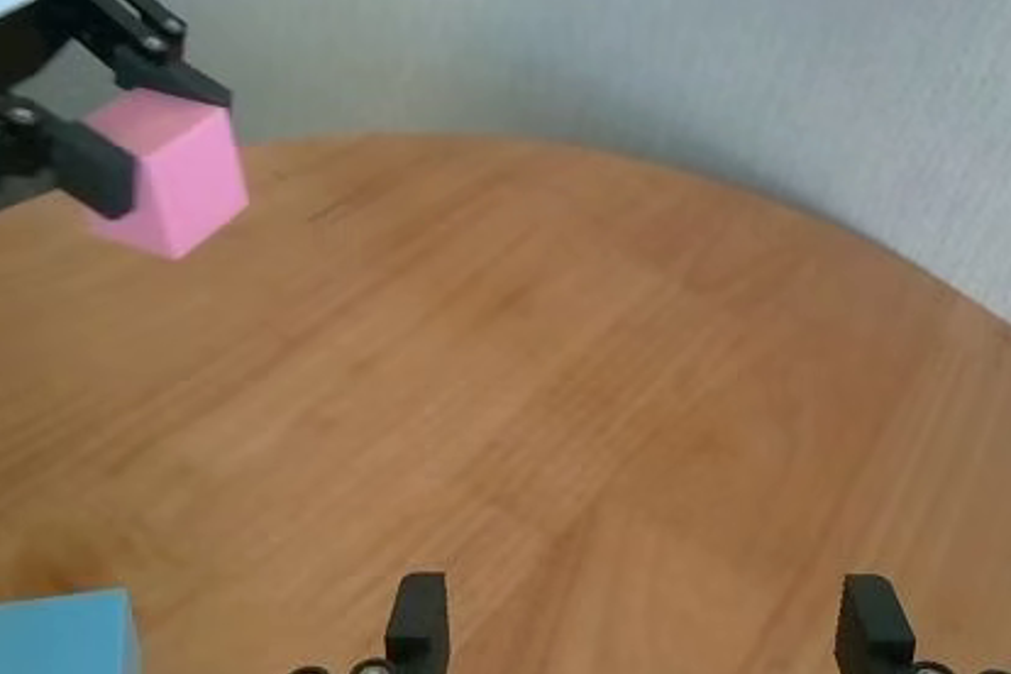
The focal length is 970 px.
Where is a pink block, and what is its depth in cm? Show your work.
Pixel: (181, 145)
Opposite edges: (165, 95), (169, 256)
Apparent span = sqrt((169 - 165)^2 + (256 - 95)^2) = 161 px
True span: about 4.3 cm
Depth = focal length * true span / apparent span = 970 * 4.3 / 161 = 25.9 cm
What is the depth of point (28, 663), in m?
0.213
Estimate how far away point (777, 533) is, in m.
0.358
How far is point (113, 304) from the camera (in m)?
0.387
